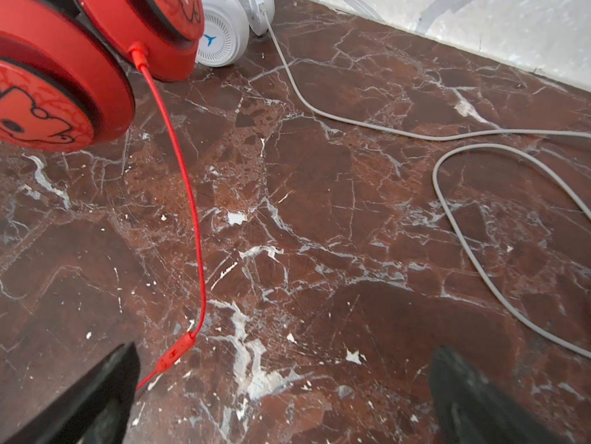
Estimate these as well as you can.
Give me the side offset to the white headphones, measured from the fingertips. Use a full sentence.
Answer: Compared with the fingertips, the white headphones sit off to the side by 4.6 cm to the left.
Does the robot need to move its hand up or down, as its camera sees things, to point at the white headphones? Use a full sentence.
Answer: To line up on the white headphones, the camera view shows the gripper should go up.
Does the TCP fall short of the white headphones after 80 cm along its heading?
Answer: nope
